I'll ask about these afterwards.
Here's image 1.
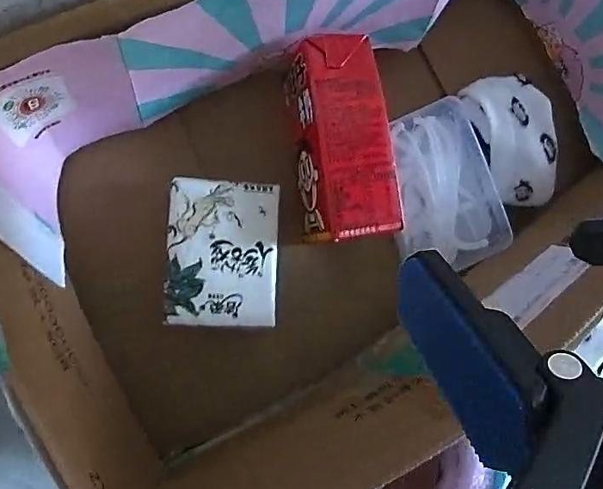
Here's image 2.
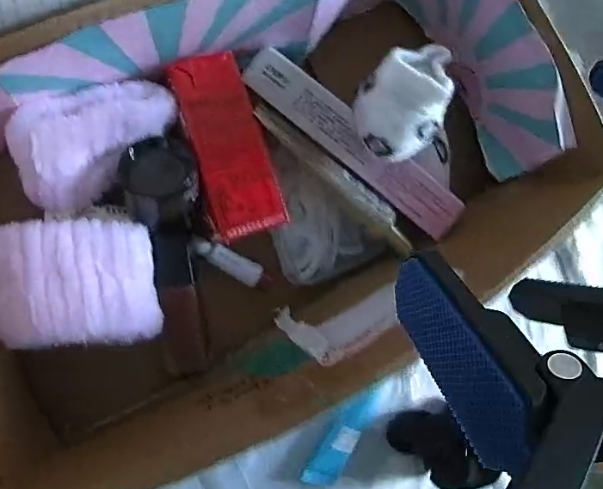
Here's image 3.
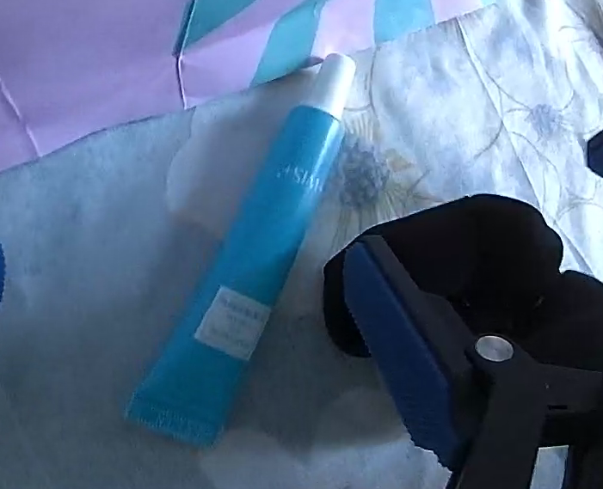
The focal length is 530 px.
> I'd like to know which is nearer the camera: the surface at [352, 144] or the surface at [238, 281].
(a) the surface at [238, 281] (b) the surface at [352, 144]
(a)
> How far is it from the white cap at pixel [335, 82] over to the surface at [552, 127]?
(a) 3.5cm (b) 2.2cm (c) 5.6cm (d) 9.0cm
(d)
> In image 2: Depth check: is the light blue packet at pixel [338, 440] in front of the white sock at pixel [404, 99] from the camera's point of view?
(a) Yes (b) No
(b)
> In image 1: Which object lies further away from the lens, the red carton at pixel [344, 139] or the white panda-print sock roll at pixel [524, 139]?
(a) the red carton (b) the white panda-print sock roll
(b)
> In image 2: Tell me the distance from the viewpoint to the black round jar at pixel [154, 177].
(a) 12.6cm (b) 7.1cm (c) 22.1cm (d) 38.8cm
(c)
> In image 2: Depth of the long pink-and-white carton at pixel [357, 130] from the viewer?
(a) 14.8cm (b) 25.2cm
(b)
